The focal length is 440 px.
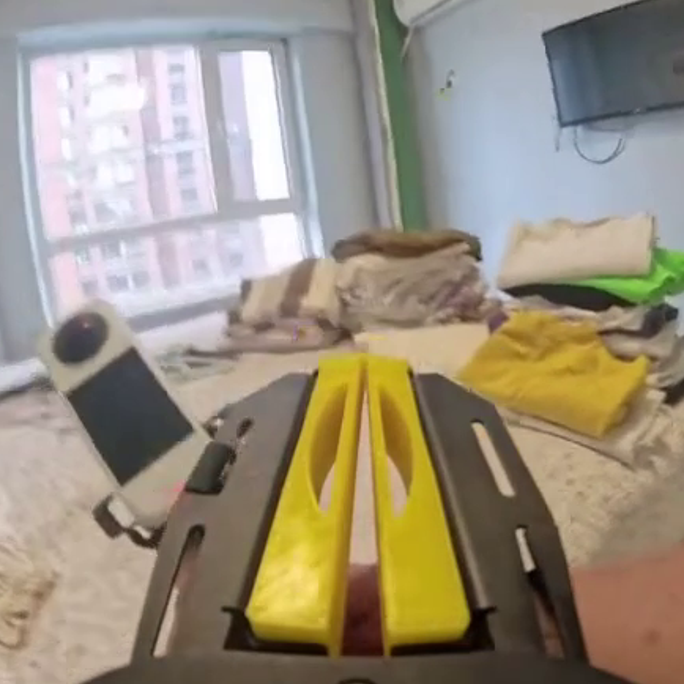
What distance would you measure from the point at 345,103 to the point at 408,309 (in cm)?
255.4

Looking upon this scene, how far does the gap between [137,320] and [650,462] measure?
8.636ft

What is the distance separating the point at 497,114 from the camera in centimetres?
250.3

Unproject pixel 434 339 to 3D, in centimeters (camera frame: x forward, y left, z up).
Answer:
(91.9, -19.3, 0.6)

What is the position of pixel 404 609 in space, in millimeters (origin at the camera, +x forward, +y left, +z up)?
(61, -9, -41)

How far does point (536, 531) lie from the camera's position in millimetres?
71

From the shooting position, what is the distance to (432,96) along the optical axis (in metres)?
2.91

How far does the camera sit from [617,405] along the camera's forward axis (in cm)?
52.7

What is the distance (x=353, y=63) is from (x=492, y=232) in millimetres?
1668

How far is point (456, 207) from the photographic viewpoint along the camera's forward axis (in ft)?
9.91

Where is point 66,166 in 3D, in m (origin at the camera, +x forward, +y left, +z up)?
(2.391, 1.737, 1.101)

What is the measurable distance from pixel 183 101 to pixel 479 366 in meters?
2.92

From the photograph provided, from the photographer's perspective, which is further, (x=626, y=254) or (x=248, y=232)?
(x=248, y=232)

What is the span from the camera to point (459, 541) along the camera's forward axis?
7.0cm

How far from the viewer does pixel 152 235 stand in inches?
108.58

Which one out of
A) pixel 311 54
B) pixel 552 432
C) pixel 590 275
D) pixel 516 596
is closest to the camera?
pixel 516 596

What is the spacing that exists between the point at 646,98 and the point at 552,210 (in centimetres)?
86.7

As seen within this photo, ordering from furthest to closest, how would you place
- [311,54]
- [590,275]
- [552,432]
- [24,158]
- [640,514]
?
[311,54]
[24,158]
[590,275]
[552,432]
[640,514]

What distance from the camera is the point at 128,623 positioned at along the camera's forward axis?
0.36 metres

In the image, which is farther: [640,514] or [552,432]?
[552,432]

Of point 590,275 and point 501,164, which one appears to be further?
point 501,164

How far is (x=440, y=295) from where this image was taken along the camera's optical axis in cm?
117.8

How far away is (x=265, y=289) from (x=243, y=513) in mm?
1303
